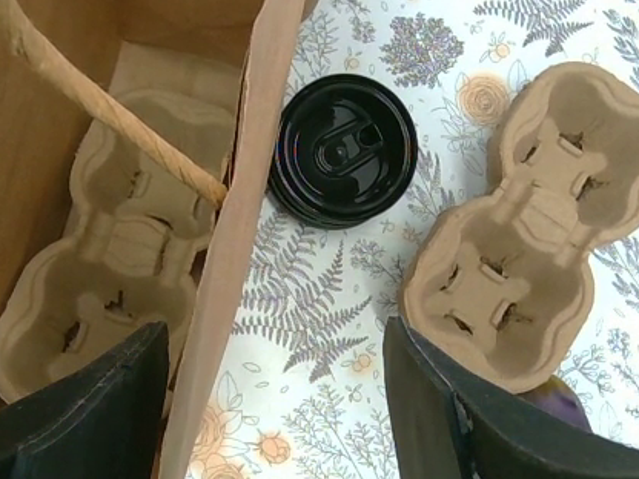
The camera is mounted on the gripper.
- Which one's further back, the point at (x=529, y=360) or the point at (x=553, y=3)?
A) the point at (x=553, y=3) B) the point at (x=529, y=360)
- A
- Could you work out the distance between the point at (x=616, y=6) and the point at (x=529, y=360)?
A) 3.8 inches B) 11.7 inches C) 6.7 inches
- B
- Pick the farther one: the point at (x=366, y=128) or the point at (x=616, y=6).
A) the point at (x=616, y=6) B) the point at (x=366, y=128)
- A
- The point at (x=401, y=290) or the point at (x=622, y=20): which one is farther away from the camera?
A) the point at (x=401, y=290) B) the point at (x=622, y=20)
- B
- How far does the point at (x=183, y=241) lie from the point of view of this shot?
A) 8.9 inches B) 3.7 inches C) 5.8 inches D) 13.9 inches
- D
- Distance of the point at (x=622, y=20) relative to the point at (x=183, y=241)?
A) 4.8 inches B) 15.0 inches C) 8.5 inches
- B
